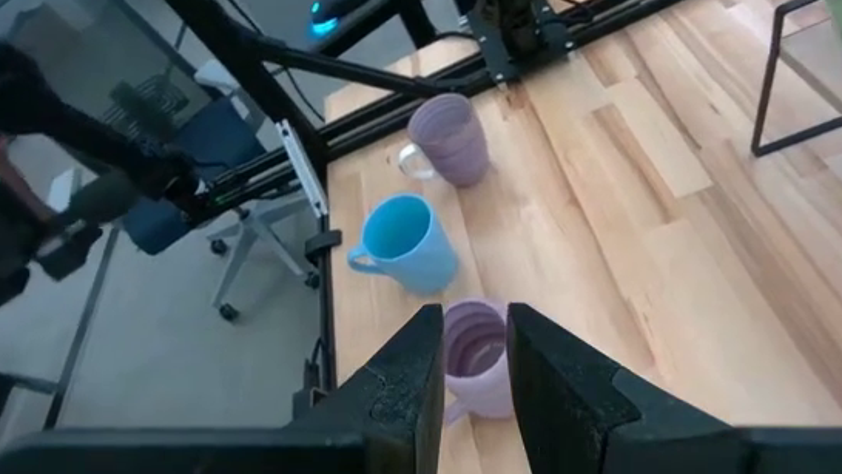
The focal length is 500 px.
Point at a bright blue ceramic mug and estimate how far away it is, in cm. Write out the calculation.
Position in the image: (394, 235)
Edges: (364, 224), (456, 259)
Size in the image = √((456 - 364)² + (259 - 224)²) = 98 px
Physical size ≈ 11.5 cm
Depth = focal length · physical size / size in the image = 500 · 11.5 / 98 = 58.7 cm
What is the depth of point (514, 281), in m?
0.567
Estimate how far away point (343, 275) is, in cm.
68.0
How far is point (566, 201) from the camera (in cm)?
59.8
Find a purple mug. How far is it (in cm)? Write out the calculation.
Position in the image: (464, 320)
Edges: (470, 299), (478, 415)
Size in the image = √((478 - 470)² + (415 - 299)²) = 116 px
Physical size ≈ 10.6 cm
Depth = focal length · physical size / size in the image = 500 · 10.6 / 116 = 45.7 cm
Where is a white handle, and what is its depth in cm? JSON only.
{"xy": [410, 150], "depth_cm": 62.4}
